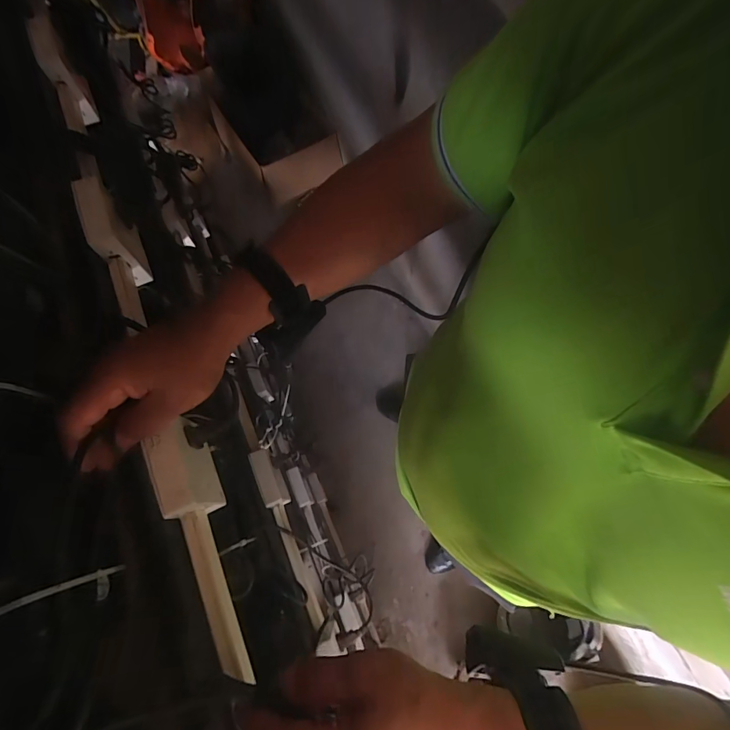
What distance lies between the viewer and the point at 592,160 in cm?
18.1

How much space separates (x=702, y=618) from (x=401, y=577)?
1.16 metres

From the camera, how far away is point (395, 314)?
1448 millimetres

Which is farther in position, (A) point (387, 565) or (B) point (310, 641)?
(A) point (387, 565)

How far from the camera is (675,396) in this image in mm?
161

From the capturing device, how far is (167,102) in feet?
4.74

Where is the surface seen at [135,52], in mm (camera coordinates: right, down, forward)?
(-944, -1288, 1669)

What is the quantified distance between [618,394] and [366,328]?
1268 millimetres

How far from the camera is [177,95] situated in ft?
4.67

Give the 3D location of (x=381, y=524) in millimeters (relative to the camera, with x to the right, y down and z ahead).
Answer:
(51, 498, 1265)

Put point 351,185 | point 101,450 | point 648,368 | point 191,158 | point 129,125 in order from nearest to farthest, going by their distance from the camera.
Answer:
point 648,368 → point 101,450 → point 351,185 → point 129,125 → point 191,158

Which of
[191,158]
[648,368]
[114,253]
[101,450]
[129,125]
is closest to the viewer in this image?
[648,368]

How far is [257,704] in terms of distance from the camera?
252 millimetres

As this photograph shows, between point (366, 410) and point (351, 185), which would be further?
point (366, 410)

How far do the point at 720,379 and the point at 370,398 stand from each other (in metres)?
1.33

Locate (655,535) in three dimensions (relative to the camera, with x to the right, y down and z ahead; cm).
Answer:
(13.3, 7.8, 18.6)

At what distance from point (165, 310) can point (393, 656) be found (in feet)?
1.87

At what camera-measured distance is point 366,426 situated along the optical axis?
1.39m

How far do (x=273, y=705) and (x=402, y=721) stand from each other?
0.264 feet

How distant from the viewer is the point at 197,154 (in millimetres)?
1580

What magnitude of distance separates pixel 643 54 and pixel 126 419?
369mm

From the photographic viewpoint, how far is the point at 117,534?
30.8cm

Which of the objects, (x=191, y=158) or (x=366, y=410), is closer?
(x=191, y=158)
